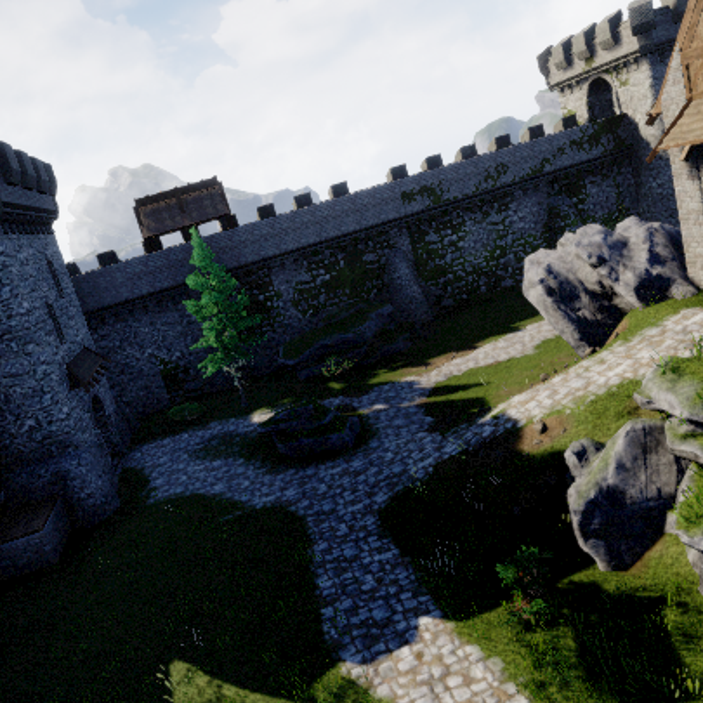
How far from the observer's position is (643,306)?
2054 cm

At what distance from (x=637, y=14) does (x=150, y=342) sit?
39779 millimetres

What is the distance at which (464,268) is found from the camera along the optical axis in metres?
42.7

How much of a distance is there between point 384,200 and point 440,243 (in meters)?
5.49

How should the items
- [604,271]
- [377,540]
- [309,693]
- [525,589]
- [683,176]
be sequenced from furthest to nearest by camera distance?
1. [604,271]
2. [683,176]
3. [377,540]
4. [525,589]
5. [309,693]

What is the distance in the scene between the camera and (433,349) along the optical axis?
34552 mm

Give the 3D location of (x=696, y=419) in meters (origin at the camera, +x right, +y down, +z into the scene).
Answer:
(7.37, 1.39, 13.33)

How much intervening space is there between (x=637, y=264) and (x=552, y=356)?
769 centimetres

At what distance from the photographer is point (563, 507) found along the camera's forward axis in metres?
16.3

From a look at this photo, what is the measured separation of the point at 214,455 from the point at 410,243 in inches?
866

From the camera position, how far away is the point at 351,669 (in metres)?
13.6

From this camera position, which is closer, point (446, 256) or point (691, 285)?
point (691, 285)

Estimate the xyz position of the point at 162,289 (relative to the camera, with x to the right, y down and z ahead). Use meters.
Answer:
(-12.99, -4.31, 36.27)

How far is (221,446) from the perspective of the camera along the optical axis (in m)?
28.1

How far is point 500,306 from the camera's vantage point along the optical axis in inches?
1575

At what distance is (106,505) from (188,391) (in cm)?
1552

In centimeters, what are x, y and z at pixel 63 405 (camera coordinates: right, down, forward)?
(-1292, 238, 2358)

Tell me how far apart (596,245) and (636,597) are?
1249 centimetres

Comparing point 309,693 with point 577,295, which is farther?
point 577,295

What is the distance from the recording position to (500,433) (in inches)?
739

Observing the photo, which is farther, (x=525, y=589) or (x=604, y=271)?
(x=604, y=271)

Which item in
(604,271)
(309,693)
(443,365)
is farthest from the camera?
(443,365)

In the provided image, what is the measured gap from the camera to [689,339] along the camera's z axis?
17.4 m
